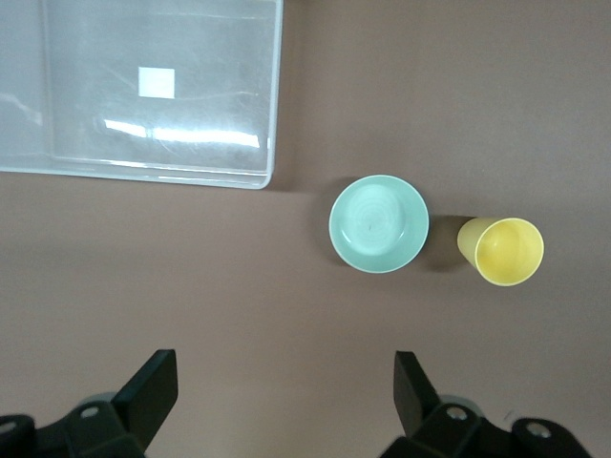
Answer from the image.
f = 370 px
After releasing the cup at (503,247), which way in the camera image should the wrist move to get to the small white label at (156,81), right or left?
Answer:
left
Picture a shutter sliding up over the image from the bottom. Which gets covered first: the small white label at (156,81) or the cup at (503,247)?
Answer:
the cup
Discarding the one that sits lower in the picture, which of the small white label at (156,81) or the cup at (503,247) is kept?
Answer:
the small white label
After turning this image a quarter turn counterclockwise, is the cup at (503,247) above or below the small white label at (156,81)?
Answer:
above
